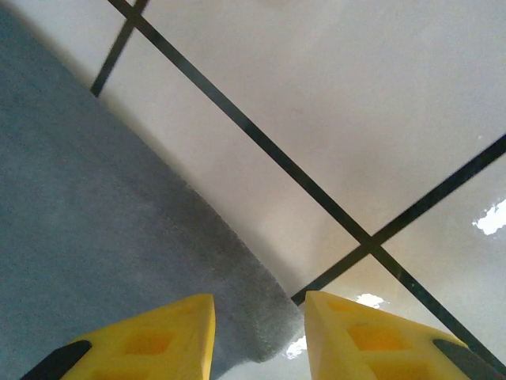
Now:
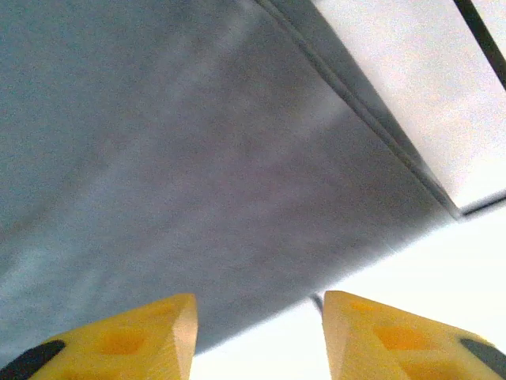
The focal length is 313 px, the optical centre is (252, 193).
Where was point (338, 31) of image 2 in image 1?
out of view
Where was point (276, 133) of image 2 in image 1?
out of view
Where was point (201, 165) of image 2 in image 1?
out of view
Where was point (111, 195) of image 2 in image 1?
out of view
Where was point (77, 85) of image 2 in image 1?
out of view
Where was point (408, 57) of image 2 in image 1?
out of view
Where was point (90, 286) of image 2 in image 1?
out of view
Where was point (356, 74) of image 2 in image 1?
out of view
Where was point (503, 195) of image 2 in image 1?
[106, 62]
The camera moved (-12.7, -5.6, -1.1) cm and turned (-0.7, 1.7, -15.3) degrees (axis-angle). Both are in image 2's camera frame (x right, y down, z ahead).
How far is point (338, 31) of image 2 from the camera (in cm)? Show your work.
Match in image 1: out of view, so can't triangulate
Depth by eye ~ 11.6 cm
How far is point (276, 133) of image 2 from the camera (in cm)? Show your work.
Match in image 1: out of view, so can't triangulate
Depth by eye ~ 13.3 cm
